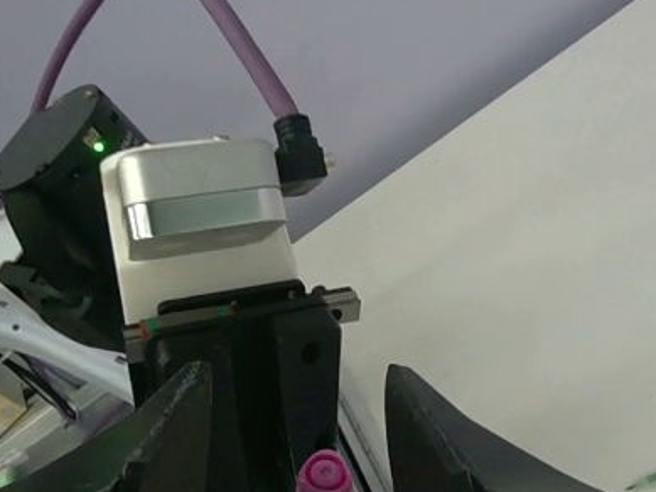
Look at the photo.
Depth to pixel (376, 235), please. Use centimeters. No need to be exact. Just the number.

75

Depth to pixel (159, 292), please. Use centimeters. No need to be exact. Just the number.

21

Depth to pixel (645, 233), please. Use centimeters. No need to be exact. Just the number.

58

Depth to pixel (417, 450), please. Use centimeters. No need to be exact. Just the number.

10

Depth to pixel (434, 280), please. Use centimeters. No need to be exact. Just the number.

66

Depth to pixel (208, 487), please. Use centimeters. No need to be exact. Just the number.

20

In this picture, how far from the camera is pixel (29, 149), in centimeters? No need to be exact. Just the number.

25

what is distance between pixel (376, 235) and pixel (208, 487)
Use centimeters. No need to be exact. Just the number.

57

